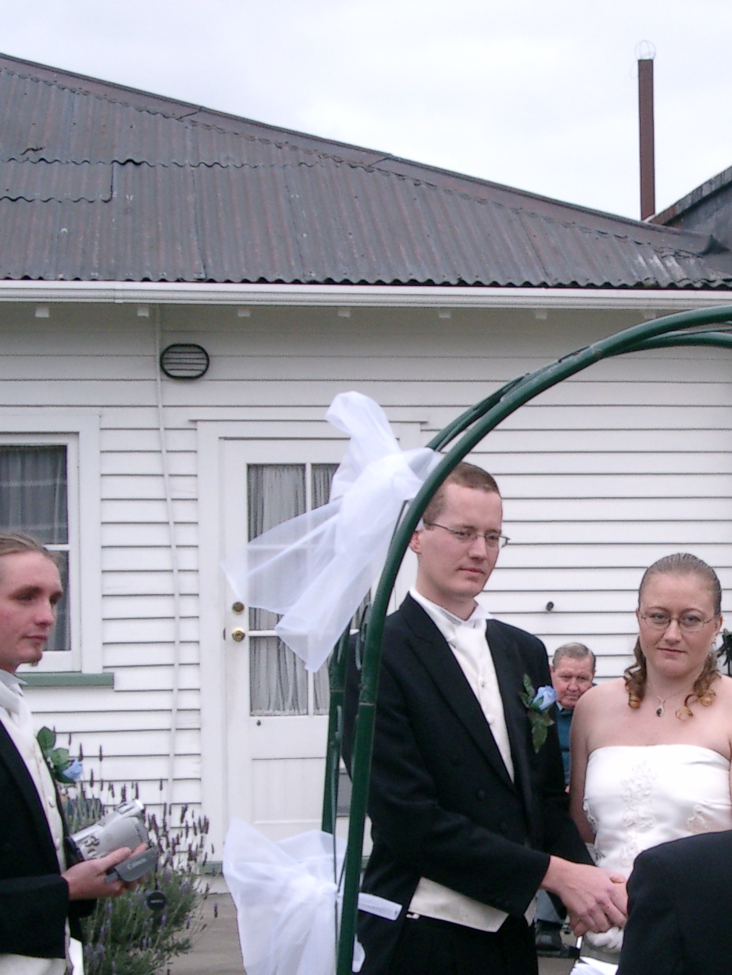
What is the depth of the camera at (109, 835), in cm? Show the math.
Endpoints: (77, 851), (144, 808)
Actual size ≈ 13.3 cm
Size in the image = √((144 − 77)² + (851 − 808)²) = 80 px
Focal length ≈ 2530 px
Distance from the camera = focal length × actual size / size in the image = 2530 × 13.3 / 80 = 420.6 cm
